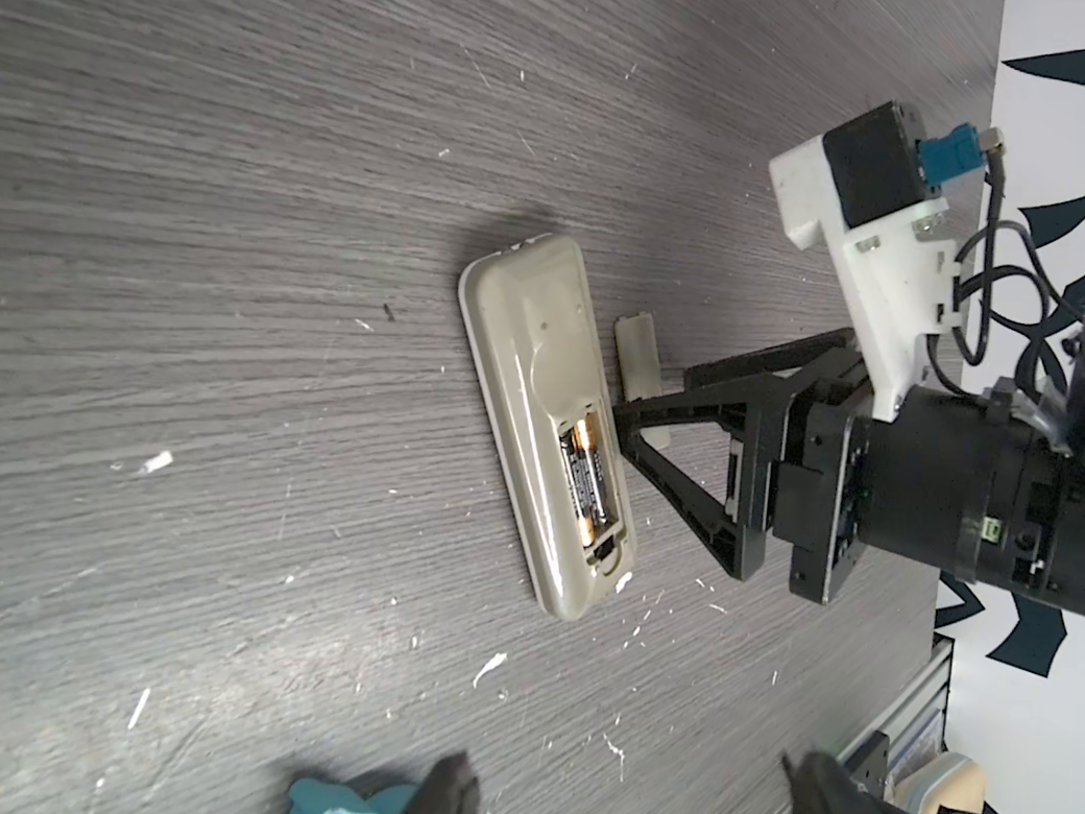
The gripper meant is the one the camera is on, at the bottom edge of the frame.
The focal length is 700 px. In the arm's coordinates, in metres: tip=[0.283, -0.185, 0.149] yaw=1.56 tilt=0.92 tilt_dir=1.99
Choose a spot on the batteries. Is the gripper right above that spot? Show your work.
Batteries: at (585, 477)
Where the gripper would land: (213, 562)
Error right in the image ≈ 0.119 m
Error up in the image ≈ 0.002 m
Image right, in the arm's axes = (cos(yaw), sin(yaw)) = (cos(1.56), sin(1.56)) = (0.011, 1.000)
Image up, in the arm's axes = (-sin(yaw), cos(yaw)) = (-1.000, 0.011)
Move = error right × image right + error up × image up = 0.119 × (0.011, 1.000) + 0.002 × (-1.000, 0.011) = (-0.001, 0.119) m
New position = tip + move = (0.283, -0.185) + (-0.001, 0.119) = (0.282, -0.066) m
Length of the move = √((-0.001)² + 0.119²) = 0.119 m
Lined up (within 0.02 m)? 0.119 ≥ 0.02, so no
